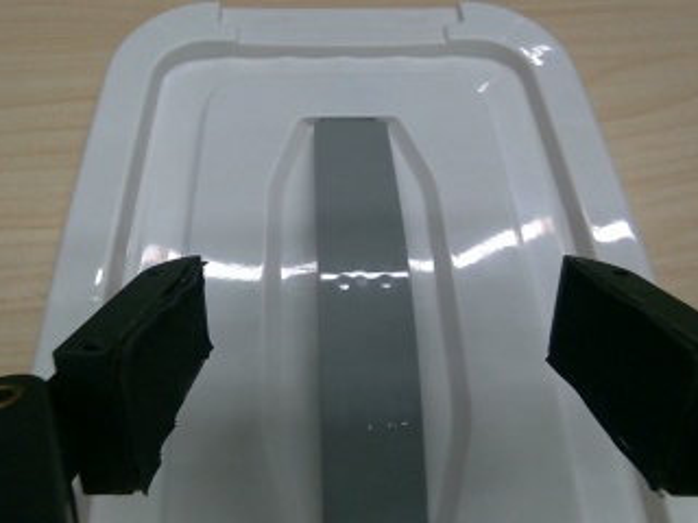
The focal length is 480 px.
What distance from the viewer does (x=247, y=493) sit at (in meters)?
0.12

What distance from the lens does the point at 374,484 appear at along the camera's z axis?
11.5 centimetres

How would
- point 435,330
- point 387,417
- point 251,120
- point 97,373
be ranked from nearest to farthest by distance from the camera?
1. point 97,373
2. point 387,417
3. point 435,330
4. point 251,120

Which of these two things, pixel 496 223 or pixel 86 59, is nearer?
pixel 496 223

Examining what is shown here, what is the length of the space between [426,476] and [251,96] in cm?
13.6

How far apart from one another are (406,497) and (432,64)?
14.9cm

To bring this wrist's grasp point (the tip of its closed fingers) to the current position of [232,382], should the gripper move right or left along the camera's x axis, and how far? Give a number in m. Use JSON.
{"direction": "left", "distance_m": 0.041}

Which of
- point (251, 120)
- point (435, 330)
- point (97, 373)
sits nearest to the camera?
point (97, 373)

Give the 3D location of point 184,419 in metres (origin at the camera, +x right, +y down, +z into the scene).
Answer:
(-0.045, 0.043, 0.129)

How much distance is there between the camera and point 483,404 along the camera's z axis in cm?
13.5

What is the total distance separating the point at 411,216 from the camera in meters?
0.15

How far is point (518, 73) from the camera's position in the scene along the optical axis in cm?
17.9

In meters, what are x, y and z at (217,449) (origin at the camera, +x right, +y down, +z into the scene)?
(-0.035, 0.051, 0.126)

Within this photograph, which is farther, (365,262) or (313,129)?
(313,129)

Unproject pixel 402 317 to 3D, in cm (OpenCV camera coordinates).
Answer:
(1.5, 1.5, 13.2)

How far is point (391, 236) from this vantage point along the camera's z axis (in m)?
0.14

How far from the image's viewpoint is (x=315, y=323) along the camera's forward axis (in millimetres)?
143

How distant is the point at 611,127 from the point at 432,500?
14.7 centimetres

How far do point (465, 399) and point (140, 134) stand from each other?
135mm

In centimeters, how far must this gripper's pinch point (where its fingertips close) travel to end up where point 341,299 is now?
2.0

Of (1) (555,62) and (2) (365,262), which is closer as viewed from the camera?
(2) (365,262)

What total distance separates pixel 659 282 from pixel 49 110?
0.22 metres

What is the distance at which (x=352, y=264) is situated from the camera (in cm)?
13.5

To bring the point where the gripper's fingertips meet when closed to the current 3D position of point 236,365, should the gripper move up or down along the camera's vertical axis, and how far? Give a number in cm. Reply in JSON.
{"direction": "down", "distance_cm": 2.2}

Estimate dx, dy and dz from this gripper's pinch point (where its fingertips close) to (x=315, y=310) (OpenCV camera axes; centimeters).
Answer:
(-1.8, 0.7, 3.0)

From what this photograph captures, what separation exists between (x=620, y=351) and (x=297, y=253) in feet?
0.31

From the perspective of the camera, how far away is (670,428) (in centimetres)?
6.9
